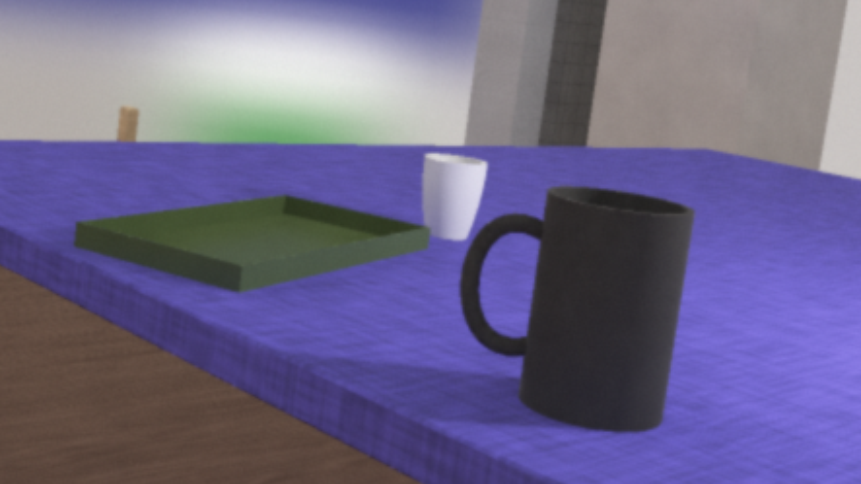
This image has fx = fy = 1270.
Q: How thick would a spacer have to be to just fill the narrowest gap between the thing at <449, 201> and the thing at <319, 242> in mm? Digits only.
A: 46
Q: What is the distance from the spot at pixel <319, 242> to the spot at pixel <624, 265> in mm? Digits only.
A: 398
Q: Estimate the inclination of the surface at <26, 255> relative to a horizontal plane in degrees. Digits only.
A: 90
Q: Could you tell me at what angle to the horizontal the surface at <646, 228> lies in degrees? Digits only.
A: 90
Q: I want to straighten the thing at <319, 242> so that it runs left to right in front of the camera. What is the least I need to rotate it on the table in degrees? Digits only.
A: 62
